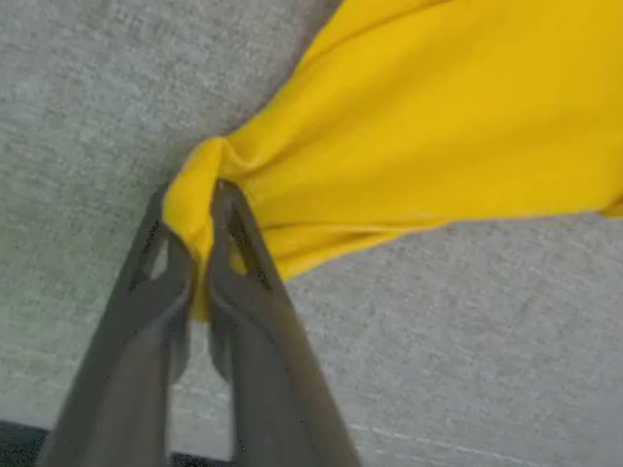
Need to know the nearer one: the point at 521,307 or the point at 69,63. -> the point at 69,63
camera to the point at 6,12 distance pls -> 83 mm
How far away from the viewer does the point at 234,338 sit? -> 76 mm
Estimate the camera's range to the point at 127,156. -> 99 mm
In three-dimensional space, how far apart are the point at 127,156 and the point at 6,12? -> 31 mm
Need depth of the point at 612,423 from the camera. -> 174 mm
